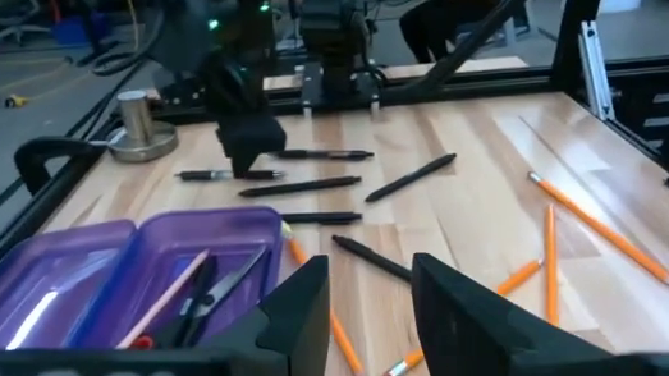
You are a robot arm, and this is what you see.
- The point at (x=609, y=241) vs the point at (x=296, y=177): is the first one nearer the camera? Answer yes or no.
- yes
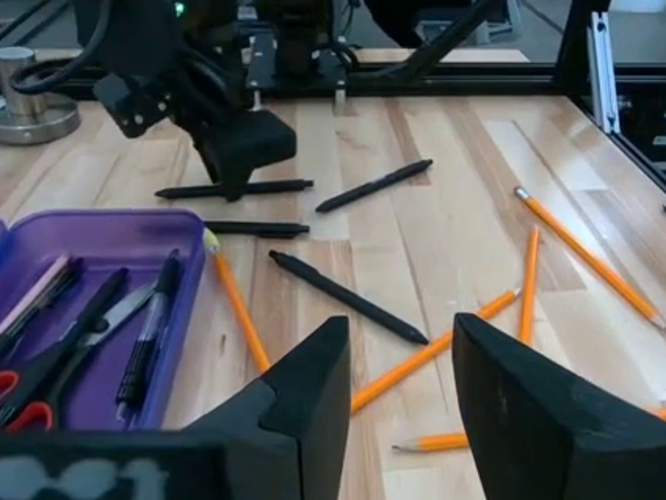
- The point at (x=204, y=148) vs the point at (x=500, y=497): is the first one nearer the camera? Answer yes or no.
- no
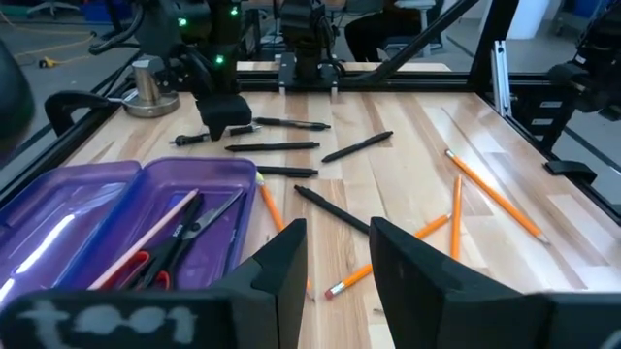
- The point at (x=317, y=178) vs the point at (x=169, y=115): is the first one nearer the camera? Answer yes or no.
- yes
